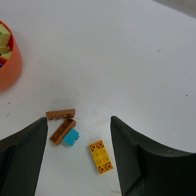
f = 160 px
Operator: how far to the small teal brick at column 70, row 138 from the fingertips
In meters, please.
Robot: ~0.192 m.
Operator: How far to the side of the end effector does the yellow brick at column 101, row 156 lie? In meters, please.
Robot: 0.040 m to the right.
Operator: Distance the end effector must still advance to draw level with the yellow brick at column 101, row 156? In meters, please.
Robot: ~0.042 m.
